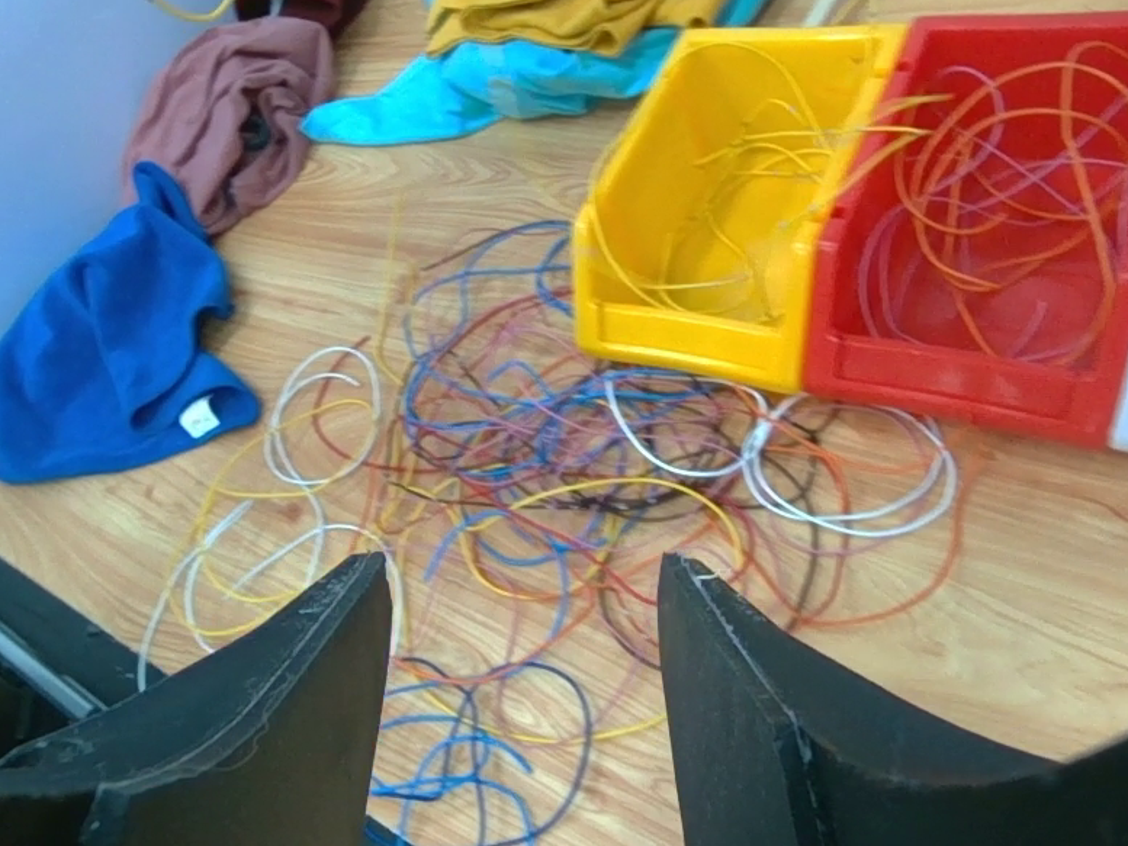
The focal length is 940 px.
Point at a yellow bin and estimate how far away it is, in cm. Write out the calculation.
Position in the image: (704, 211)
Edge pixels: (669, 366), (769, 30)
Size in the image = √((769 - 669)² + (366 - 30)²) = 351 px
Physical size ≈ 18.2 cm
Depth = focal length · physical size / size in the image = 940 · 18.2 / 351 = 48.7 cm
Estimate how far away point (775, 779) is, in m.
0.08
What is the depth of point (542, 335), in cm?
54.5
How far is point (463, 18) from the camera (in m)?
0.63
